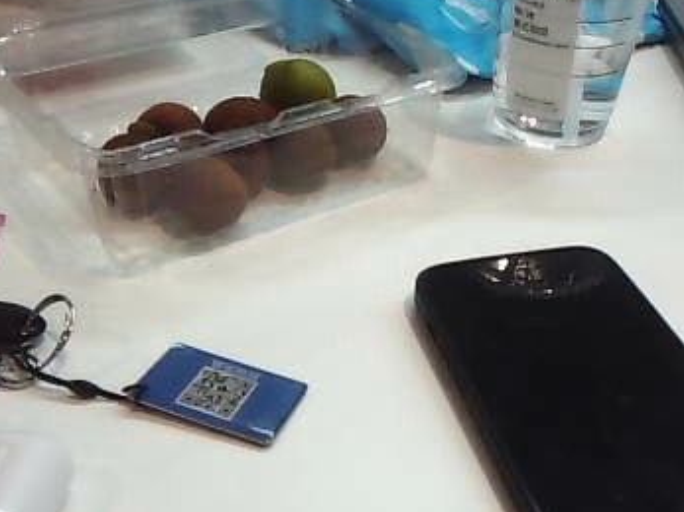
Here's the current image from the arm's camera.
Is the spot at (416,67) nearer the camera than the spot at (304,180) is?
no

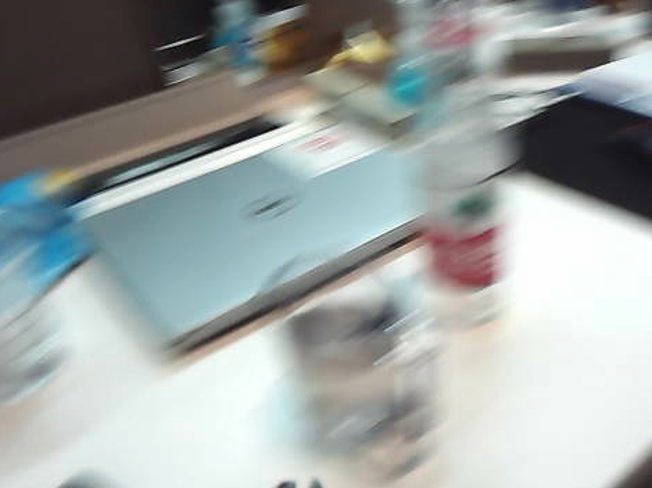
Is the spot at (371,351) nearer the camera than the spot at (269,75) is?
yes

